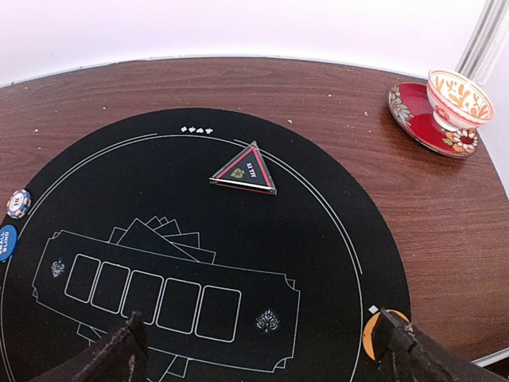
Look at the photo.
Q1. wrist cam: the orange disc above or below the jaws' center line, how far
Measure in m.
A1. Down by 0.104 metres.

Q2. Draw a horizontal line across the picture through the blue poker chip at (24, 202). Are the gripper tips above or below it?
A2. Below.

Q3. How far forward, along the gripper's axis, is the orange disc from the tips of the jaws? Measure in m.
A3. 0.071 metres.

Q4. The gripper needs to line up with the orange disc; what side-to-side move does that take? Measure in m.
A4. Right by 0.093 metres.

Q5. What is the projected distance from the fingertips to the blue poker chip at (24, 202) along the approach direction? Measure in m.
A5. 0.160 metres.

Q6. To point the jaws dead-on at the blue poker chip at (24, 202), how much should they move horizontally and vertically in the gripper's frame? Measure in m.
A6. Left by 0.298 metres; down by 0.029 metres.

